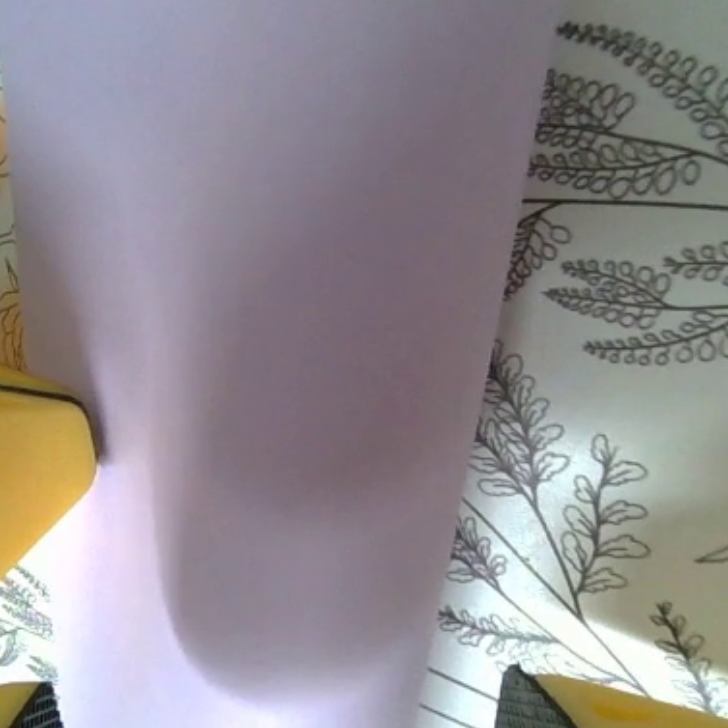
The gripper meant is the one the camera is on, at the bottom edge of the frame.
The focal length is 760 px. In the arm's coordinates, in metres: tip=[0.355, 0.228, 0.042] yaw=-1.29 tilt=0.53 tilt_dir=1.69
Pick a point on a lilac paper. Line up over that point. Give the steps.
Lilac paper: at (271, 153)
Going straight down, the gripper lands at: (365, 608)
Error right in the picture: about -0.014 m
Error up in the picture: about 0.064 m
Picture right, in the arm's axes = (cos(yaw), sin(yaw)) = (cos(-1.29), sin(-1.29)) = (0.277, -0.961)
Picture up, in the arm's axes = (-sin(yaw), cos(yaw)) = (0.961, 0.277)
Move = error right * picture right + error up * picture up = -0.014 * (0.277, -0.961) + 0.064 * (0.961, 0.277) = (0.058, 0.031) m
Goal = tip + move = (0.355, 0.228) + (0.058, 0.031) = (0.413, 0.259) m
Distance to move = sqrt(0.058^2 + 0.031^2) = 0.066 m
Lined up to begin with (within 0.02 m)? 0.066 >= 0.02, so no
